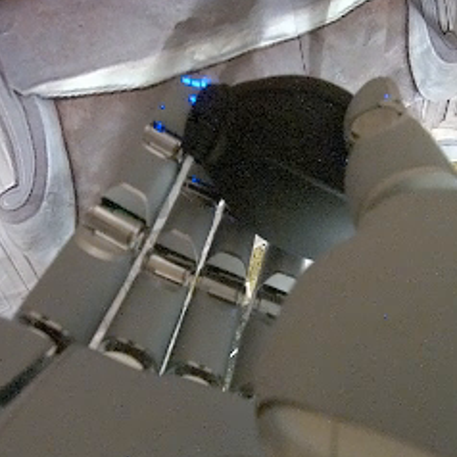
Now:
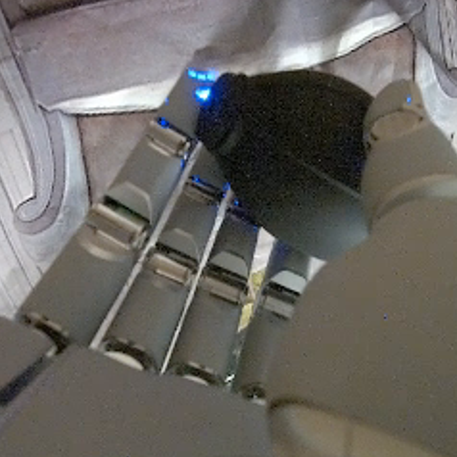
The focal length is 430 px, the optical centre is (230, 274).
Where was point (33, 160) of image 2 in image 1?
[12, 147]
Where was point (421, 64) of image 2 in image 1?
[414, 28]
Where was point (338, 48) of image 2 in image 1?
[327, 15]
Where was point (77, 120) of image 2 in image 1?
[55, 103]
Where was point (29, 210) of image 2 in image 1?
[12, 198]
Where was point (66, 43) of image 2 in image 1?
[37, 22]
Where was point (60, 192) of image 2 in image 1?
[43, 180]
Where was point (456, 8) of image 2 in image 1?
out of view
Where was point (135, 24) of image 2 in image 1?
out of view
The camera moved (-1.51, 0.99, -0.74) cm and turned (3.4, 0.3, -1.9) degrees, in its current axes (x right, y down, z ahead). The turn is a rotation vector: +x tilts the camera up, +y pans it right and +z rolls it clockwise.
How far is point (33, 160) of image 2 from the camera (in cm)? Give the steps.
Match in image 1: (12, 147)
Lens distortion: small, but non-square pixels can throw off triangulation
Depth ≈ 45.5 cm
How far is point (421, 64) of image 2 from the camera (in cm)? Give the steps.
Match in image 1: (414, 28)
Lens distortion: small, but non-square pixels can throw off triangulation
Depth ≈ 63.7 cm
